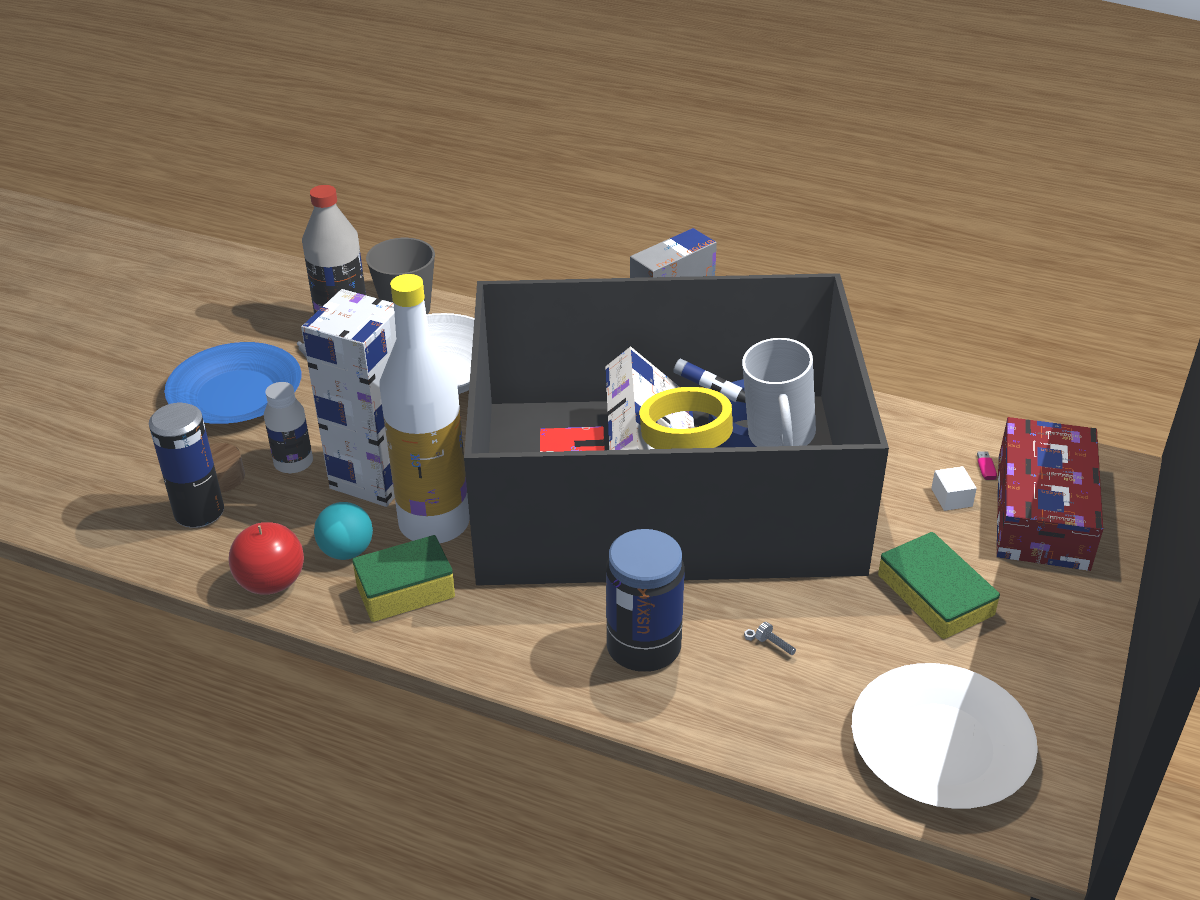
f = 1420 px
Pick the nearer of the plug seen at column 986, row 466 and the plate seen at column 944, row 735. plate
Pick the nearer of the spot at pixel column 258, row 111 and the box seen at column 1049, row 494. box seen at column 1049, row 494
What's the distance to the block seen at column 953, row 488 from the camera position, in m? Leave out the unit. 1.51
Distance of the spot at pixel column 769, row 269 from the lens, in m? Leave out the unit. 3.07
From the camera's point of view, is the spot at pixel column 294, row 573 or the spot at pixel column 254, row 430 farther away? spot at pixel column 254, row 430
